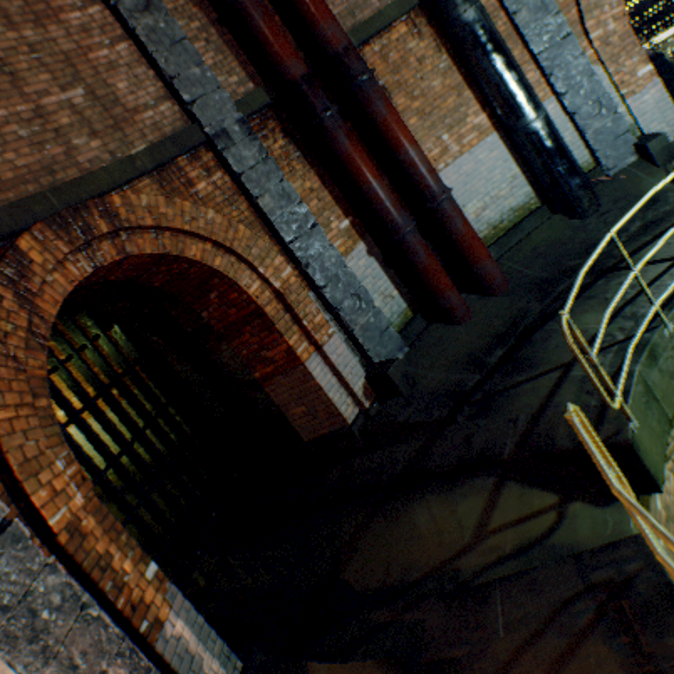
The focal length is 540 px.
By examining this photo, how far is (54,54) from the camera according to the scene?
5796 millimetres

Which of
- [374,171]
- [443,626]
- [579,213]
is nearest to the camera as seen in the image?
[443,626]

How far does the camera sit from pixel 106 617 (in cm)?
387

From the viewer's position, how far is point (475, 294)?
28.9 ft

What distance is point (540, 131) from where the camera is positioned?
845 centimetres

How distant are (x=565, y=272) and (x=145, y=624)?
6.96 meters

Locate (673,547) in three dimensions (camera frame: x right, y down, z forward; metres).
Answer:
(1.53, 0.93, 2.69)

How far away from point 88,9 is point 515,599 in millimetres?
7851

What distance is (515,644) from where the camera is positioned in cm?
420

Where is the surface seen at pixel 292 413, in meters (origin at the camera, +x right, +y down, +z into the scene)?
(-0.66, 1.04, 7.94)

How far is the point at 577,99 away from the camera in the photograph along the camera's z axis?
28.7ft

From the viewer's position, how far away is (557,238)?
8.94 m

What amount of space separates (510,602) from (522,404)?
7.76ft

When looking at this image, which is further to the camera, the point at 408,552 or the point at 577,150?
the point at 577,150

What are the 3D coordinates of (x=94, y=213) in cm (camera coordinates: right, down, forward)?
(-260, -134, 548)

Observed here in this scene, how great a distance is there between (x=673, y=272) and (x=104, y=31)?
25.3 ft

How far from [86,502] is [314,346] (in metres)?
3.86

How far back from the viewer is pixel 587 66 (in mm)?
8577

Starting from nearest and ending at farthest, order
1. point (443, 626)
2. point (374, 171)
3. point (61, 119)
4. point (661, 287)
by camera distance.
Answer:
point (443, 626), point (61, 119), point (661, 287), point (374, 171)

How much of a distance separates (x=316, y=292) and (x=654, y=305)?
4.09 metres

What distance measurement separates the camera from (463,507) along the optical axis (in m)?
5.95

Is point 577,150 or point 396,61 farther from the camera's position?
point 577,150

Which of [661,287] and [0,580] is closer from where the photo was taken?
[0,580]
